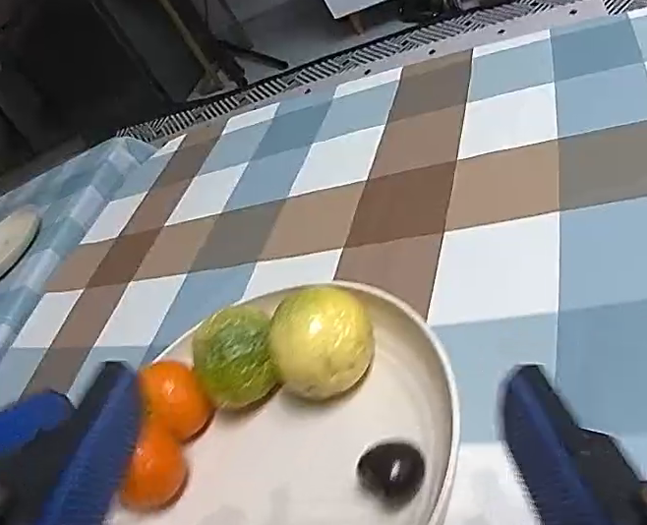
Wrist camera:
What is the depth value of pixel x=328, y=130?
A) 49.7 centimetres
B) 94.6 centimetres
Answer: A)
Can you tell me which is farther away, pixel x=243, y=147 or pixel x=553, y=168?
A) pixel x=553, y=168
B) pixel x=243, y=147
Answer: B)
Looking at this photo, would you say pixel x=378, y=514 is nearer to the camera than pixel x=97, y=41?
A) No
B) Yes
Answer: B)
